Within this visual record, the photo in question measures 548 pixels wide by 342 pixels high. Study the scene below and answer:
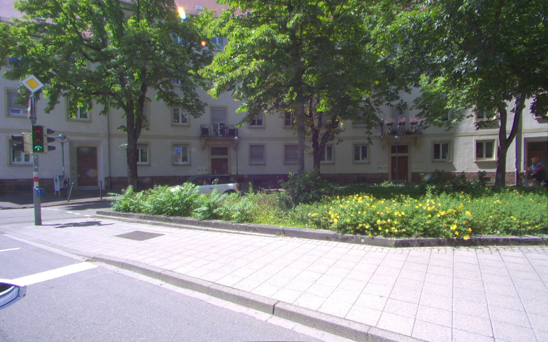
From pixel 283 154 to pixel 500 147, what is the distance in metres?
15.3

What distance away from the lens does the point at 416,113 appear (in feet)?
76.4

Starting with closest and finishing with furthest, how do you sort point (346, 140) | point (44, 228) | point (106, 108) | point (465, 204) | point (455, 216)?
point (455, 216)
point (465, 204)
point (44, 228)
point (106, 108)
point (346, 140)

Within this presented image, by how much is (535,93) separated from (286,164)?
16.8 meters

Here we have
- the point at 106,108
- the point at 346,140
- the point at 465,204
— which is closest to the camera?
the point at 465,204

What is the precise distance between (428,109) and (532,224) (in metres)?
15.7

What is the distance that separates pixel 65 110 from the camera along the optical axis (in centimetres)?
1921

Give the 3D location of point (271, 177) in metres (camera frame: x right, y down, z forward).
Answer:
(-0.27, 0.13, 24.06)

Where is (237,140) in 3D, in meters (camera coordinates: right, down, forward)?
(-2.75, -2.56, 21.03)

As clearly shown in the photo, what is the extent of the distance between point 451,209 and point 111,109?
18.6m

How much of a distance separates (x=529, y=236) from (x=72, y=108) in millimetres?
19881

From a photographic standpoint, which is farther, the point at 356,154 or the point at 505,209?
the point at 356,154

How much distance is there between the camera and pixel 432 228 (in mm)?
4831

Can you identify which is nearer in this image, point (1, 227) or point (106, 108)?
point (1, 227)

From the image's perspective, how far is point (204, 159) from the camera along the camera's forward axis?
23.0 meters

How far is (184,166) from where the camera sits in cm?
2254

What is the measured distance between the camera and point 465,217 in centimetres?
487

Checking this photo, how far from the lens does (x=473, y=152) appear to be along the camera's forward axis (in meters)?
22.1

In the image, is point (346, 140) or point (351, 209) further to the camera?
point (346, 140)

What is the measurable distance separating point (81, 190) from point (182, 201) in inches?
613

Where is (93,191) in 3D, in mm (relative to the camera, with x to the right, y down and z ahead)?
(-12683, 1026, 19611)

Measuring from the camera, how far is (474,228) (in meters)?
4.96

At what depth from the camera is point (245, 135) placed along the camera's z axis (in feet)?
78.0
